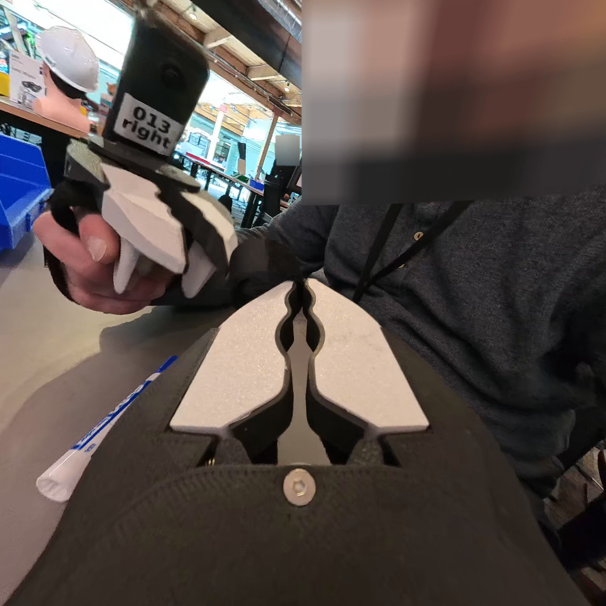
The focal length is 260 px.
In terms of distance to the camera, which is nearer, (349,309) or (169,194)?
(349,309)

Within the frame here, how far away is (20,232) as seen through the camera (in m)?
0.285

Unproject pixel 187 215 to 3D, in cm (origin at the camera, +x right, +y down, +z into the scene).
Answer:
(-7.5, -5.6, 17.0)

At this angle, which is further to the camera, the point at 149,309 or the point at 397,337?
the point at 149,309

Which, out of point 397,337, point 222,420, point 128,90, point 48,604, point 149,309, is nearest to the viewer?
point 48,604

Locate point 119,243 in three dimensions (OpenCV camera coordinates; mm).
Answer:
(-102, -33, 145)

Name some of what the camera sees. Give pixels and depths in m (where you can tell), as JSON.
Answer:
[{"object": "tabletop", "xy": [39, 347], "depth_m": 0.211}, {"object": "blue marker", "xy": [100, 436]}]

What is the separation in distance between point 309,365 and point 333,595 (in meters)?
0.047

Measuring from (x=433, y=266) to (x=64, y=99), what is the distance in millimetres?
1807

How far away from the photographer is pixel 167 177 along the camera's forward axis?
0.599 feet

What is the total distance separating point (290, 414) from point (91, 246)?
13.9cm

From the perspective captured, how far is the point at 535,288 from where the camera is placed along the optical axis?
0.814ft

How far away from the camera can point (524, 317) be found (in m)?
0.255

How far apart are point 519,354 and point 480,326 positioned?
4.2 cm

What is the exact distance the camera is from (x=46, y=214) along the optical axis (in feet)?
0.502

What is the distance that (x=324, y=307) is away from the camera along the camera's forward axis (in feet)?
0.344

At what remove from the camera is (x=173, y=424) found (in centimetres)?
6.4

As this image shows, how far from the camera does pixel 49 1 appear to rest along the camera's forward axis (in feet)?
14.266
